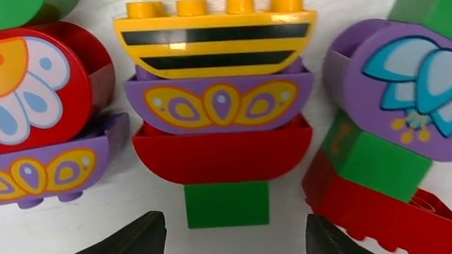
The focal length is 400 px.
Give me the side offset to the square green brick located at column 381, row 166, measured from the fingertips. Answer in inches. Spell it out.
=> right two inches
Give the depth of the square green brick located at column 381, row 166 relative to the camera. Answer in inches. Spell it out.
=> six inches
